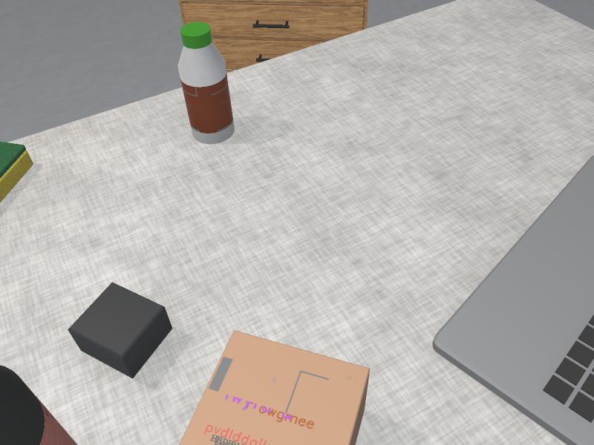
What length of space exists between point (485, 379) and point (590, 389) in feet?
0.236

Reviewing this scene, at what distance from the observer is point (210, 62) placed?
546 mm

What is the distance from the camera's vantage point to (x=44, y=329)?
1.474 feet

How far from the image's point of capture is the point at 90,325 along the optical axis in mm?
411

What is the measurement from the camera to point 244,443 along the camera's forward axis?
31.7 centimetres

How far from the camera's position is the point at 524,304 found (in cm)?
43.7

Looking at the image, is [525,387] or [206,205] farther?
[206,205]

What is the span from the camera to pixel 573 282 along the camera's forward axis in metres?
0.450

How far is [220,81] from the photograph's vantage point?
0.563 meters

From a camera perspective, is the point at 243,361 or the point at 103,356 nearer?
the point at 243,361

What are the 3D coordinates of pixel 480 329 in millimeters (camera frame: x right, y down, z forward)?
(143, 84, 422)

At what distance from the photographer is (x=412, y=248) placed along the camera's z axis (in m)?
0.497

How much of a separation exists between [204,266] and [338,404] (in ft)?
0.673

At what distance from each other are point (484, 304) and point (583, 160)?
0.787 feet

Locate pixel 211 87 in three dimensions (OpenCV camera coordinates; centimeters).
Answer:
(-8.8, -14.0, 55.9)

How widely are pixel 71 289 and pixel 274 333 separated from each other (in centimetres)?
18.6

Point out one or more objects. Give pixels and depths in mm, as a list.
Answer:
- bottle (205, 85): 556 mm
- block (121, 329): 407 mm

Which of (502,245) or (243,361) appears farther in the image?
(502,245)
